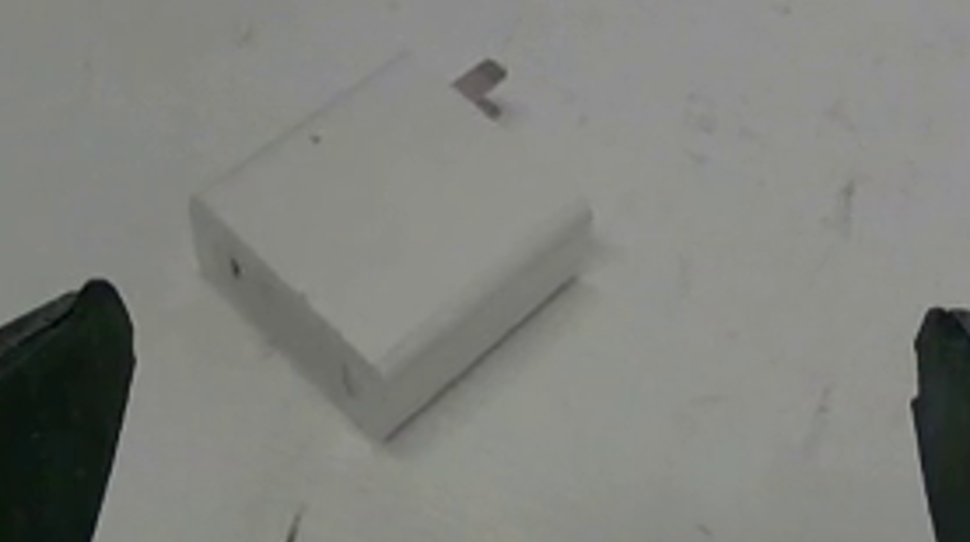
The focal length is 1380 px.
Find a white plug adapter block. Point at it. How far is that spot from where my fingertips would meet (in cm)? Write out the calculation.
Where the fingertips would meet: at (518, 332), depth ≈ 14.9 cm
White plug adapter block: at (393, 232), depth ≈ 25.5 cm
Ahead = object depth - fingertip depth = 25.5 - 14.9 = 10.6 cm
Right of the fingertips ≈ -2.7 cm
Down from the fingertips ≈ -0.6 cm
Total distance = sqrt(ahead^2 + right^2 + down^2) = sqrt(10.6^2 + (-2.7)^2 + (-0.6)^2) = 11.0 cm
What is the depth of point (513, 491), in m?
0.26
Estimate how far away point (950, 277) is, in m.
0.30
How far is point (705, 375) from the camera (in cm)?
27.8
